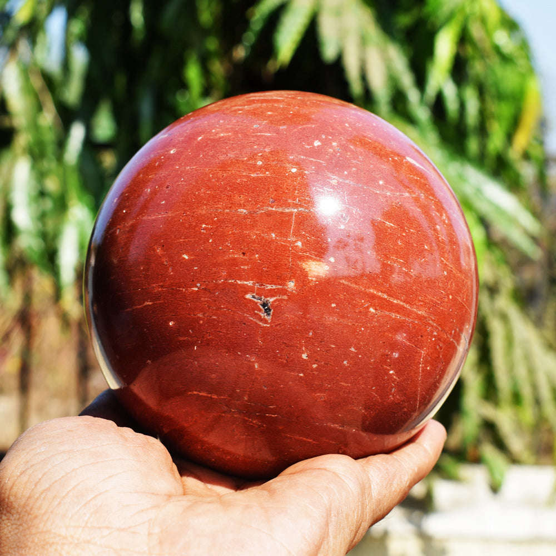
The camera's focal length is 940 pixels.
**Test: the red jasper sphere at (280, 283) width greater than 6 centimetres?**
Yes.

